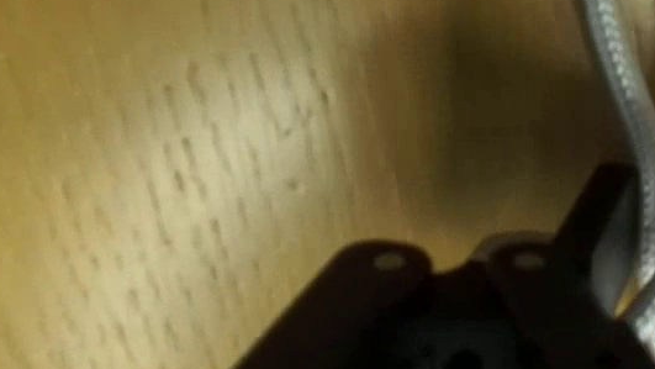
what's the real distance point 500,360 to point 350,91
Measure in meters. 0.065 m.
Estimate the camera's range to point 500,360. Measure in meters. 0.117 m.
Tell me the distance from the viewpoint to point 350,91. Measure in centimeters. 16.6 cm.
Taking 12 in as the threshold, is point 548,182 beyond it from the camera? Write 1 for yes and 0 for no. 0
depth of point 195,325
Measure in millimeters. 187 mm.
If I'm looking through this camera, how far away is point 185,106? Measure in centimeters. 17.1 cm.
